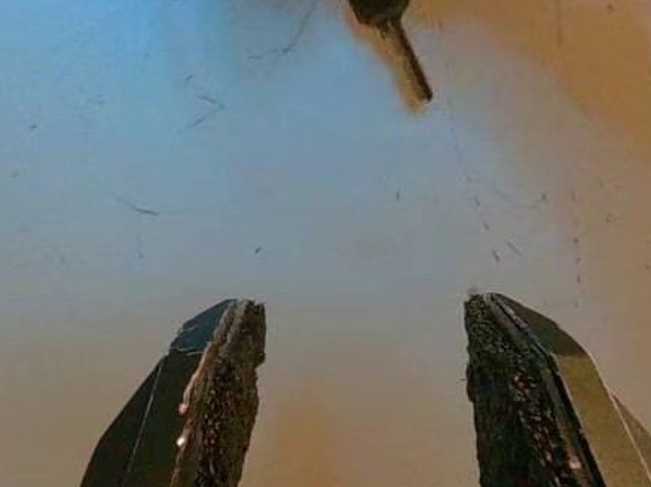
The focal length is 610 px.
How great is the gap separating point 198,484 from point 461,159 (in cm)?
15.6

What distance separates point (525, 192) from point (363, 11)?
0.270 feet

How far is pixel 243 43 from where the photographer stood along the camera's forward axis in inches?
7.00

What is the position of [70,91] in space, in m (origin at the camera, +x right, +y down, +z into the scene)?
(-0.075, -0.045, 0.174)

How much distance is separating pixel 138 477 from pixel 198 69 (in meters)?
0.14

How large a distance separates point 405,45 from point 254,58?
1.90 inches

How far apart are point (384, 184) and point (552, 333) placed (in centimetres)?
11.7

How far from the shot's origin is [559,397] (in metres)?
0.08

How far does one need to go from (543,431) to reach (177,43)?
0.478 feet

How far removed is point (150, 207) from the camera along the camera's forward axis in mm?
178

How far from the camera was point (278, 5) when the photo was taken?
17.9 cm

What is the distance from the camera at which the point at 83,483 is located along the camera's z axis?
70mm

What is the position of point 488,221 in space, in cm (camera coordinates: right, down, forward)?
(5.5, -0.7, 20.9)

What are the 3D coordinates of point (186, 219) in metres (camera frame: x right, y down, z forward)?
(-0.042, -0.007, 0.180)

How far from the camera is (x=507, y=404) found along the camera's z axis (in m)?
0.09

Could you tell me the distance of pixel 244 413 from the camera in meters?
0.10

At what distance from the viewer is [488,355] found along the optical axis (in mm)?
95

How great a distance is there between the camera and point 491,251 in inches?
8.19
